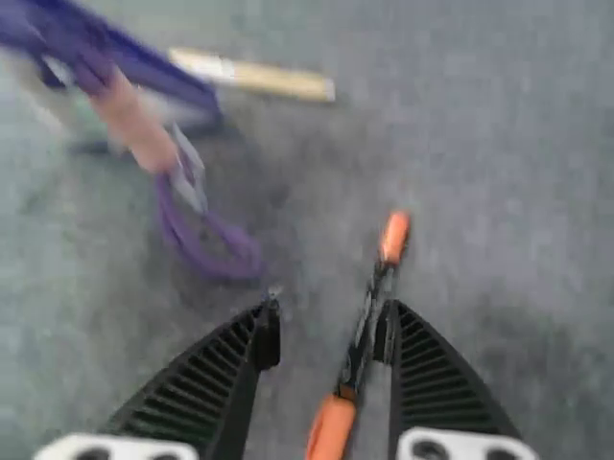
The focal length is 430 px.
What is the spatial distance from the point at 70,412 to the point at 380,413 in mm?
152

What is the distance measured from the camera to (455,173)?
24.1 cm

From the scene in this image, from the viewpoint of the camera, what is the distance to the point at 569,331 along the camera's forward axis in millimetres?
199

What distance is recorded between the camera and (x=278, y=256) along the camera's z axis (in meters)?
0.235

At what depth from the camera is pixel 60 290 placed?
0.799 ft

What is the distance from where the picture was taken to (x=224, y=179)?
261 millimetres

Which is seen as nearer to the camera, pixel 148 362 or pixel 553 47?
pixel 148 362

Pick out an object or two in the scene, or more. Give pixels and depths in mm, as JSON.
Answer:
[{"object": "orange-tipped pen", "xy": [394, 233], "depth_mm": 221}]

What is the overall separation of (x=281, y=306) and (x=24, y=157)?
207 mm

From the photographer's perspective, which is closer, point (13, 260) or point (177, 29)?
point (13, 260)

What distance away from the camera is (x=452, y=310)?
0.210m

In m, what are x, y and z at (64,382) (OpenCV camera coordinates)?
(-0.129, 0.078, 0.221)

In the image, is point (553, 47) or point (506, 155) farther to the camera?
point (553, 47)

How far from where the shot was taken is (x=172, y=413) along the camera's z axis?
0.082 meters

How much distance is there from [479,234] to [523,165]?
0.050 m

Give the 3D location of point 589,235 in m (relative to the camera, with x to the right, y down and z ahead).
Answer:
(0.136, 0.002, 0.217)

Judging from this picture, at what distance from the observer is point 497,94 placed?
0.856 ft

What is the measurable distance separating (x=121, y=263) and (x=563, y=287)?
23.2 cm
